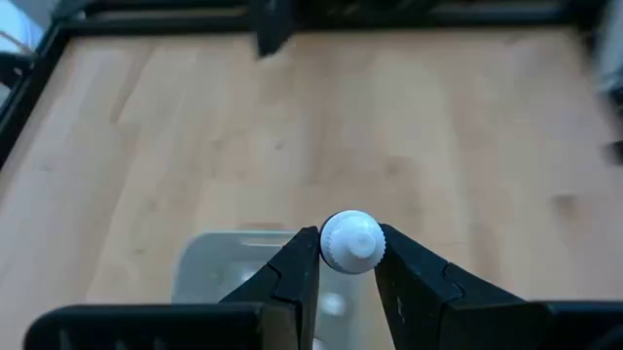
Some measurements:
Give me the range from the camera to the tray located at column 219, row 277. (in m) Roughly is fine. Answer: Approximately 0.27 m
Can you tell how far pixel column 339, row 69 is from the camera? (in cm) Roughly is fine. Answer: Approximately 42 cm
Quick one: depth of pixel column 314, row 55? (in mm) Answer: Approximately 429 mm
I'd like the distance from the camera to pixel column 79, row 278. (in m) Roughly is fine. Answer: Approximately 0.32 m
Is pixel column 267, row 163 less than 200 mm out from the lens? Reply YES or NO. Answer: NO
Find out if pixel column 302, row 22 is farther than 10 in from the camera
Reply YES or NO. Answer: YES
